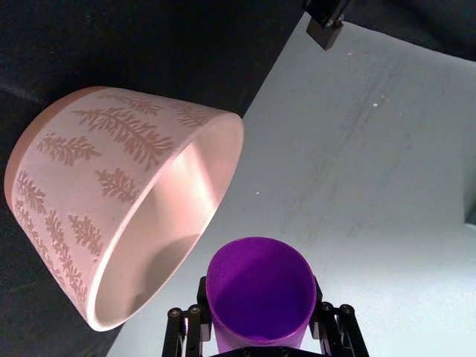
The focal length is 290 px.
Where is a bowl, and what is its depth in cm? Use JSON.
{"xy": [112, 201], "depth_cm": 10.8}
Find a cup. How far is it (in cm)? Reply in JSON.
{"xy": [260, 298], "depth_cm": 16.6}
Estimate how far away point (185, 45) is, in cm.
22.4
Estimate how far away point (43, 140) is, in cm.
13.2
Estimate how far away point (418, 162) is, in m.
0.68
